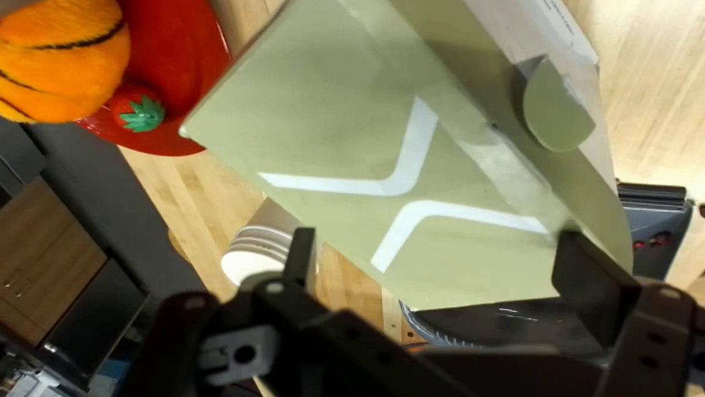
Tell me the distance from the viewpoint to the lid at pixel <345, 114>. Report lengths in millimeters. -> 146mm
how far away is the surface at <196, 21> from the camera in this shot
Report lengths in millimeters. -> 314mm
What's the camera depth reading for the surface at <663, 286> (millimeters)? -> 119mm
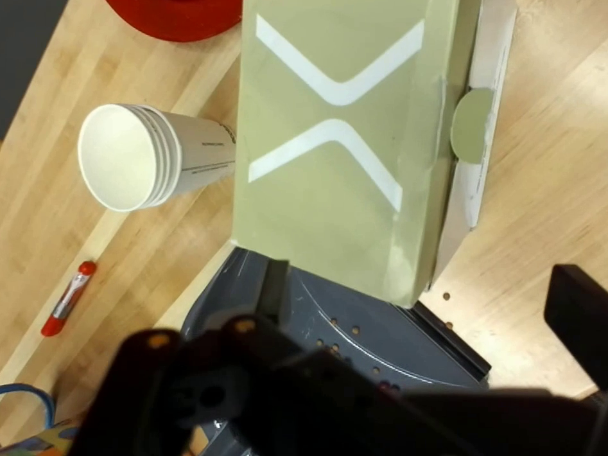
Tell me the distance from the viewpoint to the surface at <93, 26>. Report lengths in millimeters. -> 504mm
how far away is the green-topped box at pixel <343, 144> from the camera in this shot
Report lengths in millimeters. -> 215mm
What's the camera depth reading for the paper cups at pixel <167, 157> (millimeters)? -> 350mm
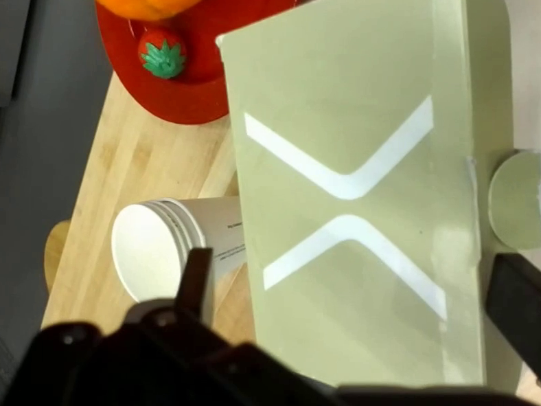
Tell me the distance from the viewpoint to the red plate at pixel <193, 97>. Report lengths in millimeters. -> 446mm
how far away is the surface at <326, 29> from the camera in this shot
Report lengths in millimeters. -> 187mm
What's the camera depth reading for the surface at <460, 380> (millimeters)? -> 173mm
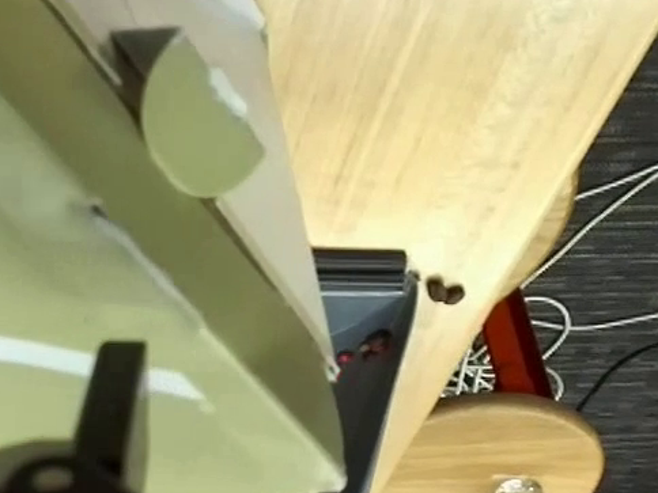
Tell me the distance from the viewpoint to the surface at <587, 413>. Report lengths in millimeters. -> 2157mm
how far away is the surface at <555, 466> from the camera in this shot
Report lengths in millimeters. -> 1122mm
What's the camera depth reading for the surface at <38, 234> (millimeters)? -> 160mm
